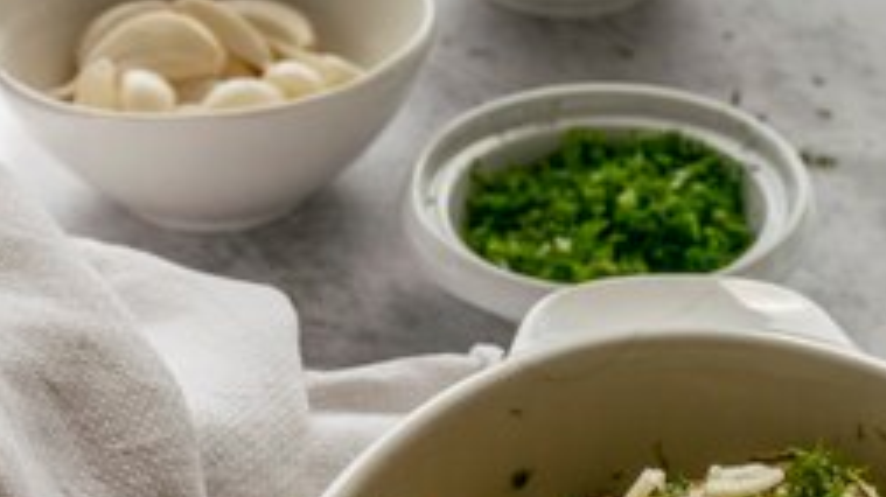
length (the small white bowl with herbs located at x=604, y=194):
106 millimeters
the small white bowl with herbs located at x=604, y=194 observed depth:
1088 millimeters
